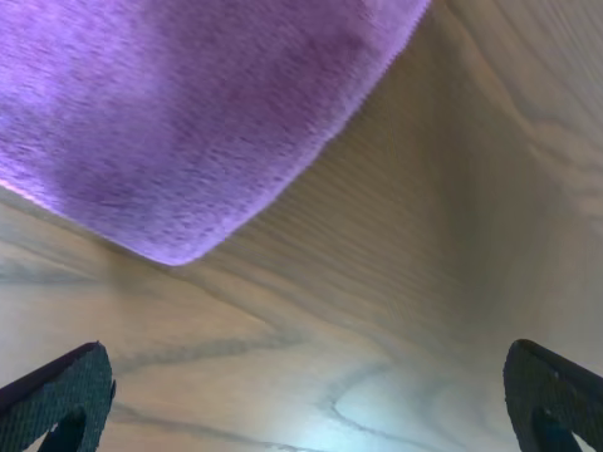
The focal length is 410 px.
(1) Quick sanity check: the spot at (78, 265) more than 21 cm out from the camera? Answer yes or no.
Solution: no
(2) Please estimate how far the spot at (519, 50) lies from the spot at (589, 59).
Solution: 9.5 cm
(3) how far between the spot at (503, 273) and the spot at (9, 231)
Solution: 31.9 cm
